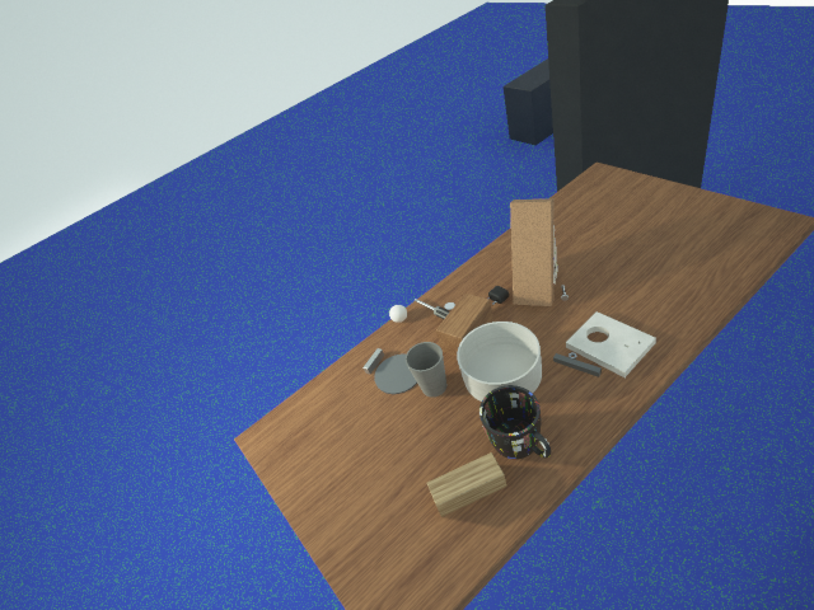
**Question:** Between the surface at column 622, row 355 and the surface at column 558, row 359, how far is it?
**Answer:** 4 in

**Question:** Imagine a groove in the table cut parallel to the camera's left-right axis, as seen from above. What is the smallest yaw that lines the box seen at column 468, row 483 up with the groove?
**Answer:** 19 degrees

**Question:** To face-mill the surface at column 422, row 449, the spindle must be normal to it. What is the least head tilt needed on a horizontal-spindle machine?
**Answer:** 90 degrees

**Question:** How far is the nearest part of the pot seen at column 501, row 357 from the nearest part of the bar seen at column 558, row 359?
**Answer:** 1 in

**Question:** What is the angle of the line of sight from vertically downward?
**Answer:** 49 degrees

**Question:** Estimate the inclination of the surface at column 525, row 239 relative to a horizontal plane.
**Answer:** 66 degrees

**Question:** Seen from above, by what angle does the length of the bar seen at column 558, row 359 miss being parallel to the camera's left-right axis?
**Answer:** 37 degrees

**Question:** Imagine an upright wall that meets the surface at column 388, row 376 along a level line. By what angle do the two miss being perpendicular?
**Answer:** 0 degrees

